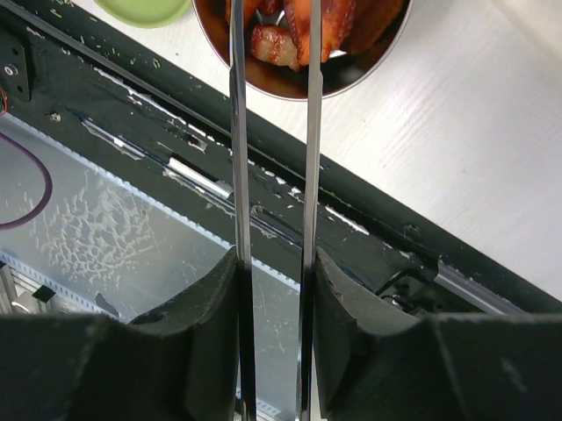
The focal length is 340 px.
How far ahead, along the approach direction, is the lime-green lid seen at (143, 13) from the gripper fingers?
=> Approx. 191 millimeters.
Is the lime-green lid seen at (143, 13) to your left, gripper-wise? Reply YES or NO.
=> YES.
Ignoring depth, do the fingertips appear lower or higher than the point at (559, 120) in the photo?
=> Lower.
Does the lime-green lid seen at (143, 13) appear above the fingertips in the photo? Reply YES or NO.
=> YES.
